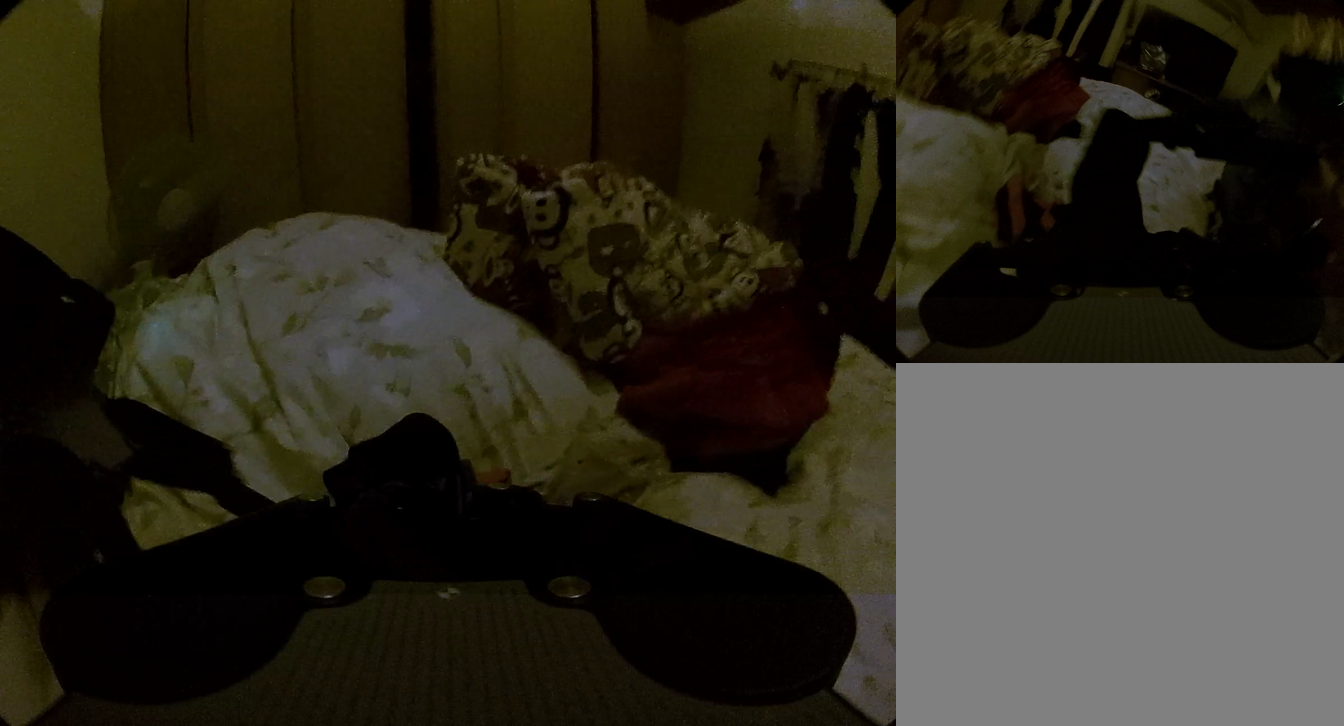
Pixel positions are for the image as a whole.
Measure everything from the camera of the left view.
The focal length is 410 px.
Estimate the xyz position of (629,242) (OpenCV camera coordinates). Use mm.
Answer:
(218, -138, 456)

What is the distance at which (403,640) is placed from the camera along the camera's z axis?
46 millimetres

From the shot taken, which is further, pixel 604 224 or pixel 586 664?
pixel 604 224

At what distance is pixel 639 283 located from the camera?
0.464 meters

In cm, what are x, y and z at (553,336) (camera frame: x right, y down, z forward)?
(13.5, -2.7, 52.3)

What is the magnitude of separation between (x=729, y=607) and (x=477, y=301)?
0.473 meters

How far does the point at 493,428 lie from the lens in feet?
1.448

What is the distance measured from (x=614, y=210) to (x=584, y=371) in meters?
0.207

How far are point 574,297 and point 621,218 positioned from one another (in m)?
0.118

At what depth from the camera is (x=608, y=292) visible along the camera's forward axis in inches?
18.43

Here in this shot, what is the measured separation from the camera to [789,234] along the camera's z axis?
123.5 centimetres

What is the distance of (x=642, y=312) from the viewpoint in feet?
1.559

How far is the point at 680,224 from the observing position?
48.3cm

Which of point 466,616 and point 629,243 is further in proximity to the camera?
point 629,243

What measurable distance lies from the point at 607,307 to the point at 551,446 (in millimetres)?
175

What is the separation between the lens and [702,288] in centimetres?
46.0
